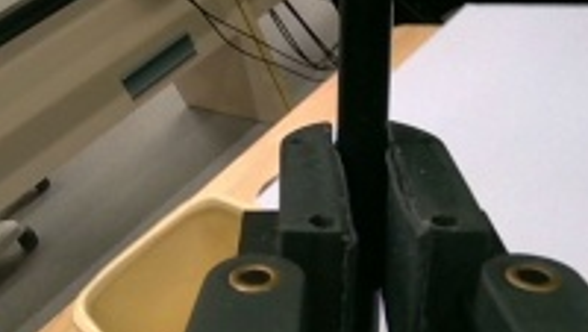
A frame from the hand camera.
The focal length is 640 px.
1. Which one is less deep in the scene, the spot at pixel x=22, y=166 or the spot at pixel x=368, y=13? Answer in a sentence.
Looking at the spot at pixel x=22, y=166 and the spot at pixel x=368, y=13, the camera sits closer to the spot at pixel x=368, y=13.
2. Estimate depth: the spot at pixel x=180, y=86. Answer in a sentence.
Relative to the camera, the spot at pixel x=180, y=86 sits at a depth of 2.17 m.
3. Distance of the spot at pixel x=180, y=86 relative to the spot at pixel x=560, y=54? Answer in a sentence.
Between the spot at pixel x=560, y=54 and the spot at pixel x=180, y=86, the distance is 1.81 m.
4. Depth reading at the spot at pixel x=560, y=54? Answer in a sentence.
The distance from the camera to the spot at pixel x=560, y=54 comes out to 0.47 m.
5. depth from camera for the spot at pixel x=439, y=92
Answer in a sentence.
From where the picture was taken, the spot at pixel x=439, y=92 is about 0.49 m away.
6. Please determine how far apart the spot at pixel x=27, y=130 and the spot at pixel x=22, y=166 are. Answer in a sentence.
distance from the spot at pixel x=27, y=130 to the spot at pixel x=22, y=166 is roughly 0.08 m
